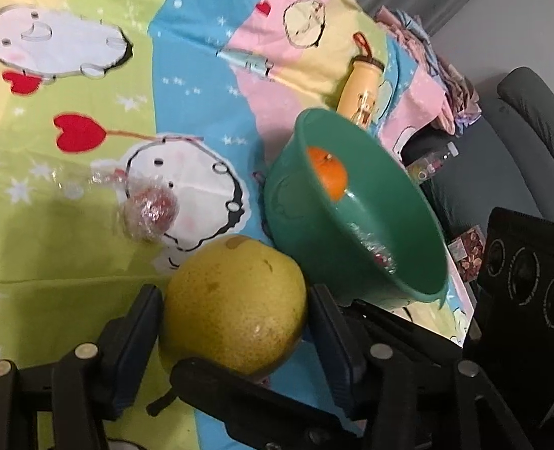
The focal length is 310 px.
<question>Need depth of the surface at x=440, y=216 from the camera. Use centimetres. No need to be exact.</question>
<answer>81 cm</answer>
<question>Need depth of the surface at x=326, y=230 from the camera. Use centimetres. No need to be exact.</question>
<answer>20 cm</answer>
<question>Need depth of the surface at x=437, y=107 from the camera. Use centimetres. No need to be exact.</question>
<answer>69 cm</answer>
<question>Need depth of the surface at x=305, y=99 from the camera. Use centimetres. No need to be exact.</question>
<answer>50 cm</answer>
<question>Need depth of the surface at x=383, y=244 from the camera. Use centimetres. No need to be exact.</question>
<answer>35 cm</answer>
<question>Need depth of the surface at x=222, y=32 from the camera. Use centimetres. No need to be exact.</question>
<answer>39 cm</answer>
